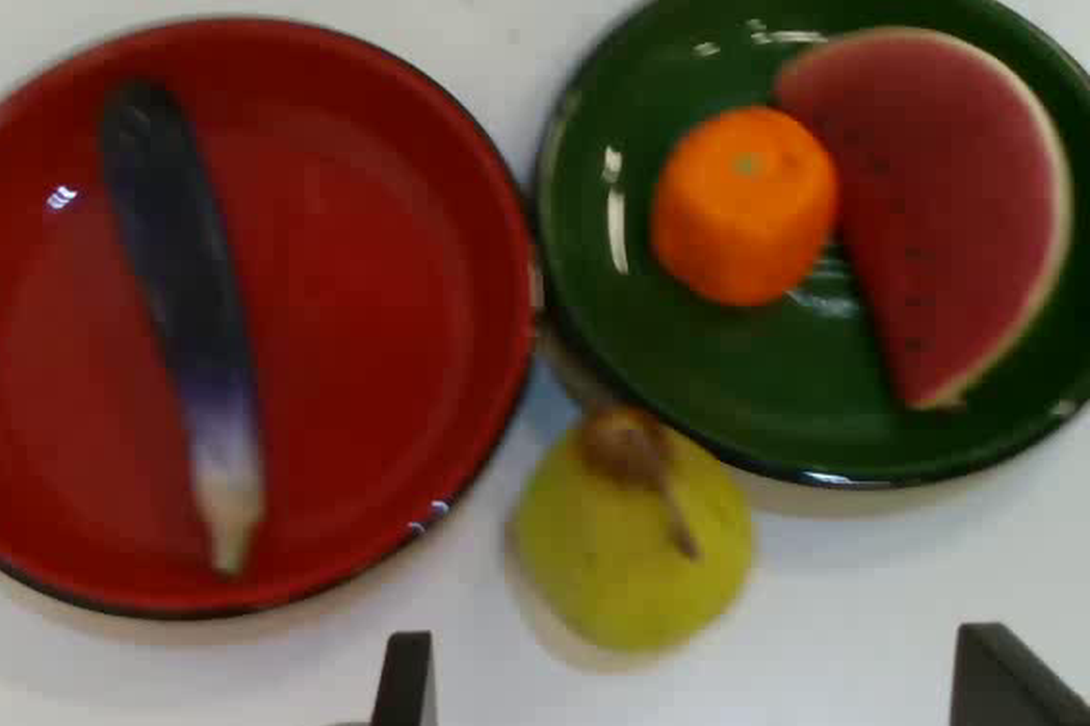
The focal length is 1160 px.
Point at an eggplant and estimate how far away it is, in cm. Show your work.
Location: (168, 214)
Opposite edges: (130, 83), (255, 527)
Span in the image = sqrt((255 - 130)^2 + (527 - 83)^2) = 461 px
Actual span: about 18.0 cm
Distance = focal length * actual span / span in the image = 1160 * 18.0 / 461 = 45.3 cm
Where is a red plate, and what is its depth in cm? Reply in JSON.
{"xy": [368, 199], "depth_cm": 47.2}
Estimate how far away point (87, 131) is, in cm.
47.4
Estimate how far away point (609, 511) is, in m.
0.346
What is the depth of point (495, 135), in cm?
48.2
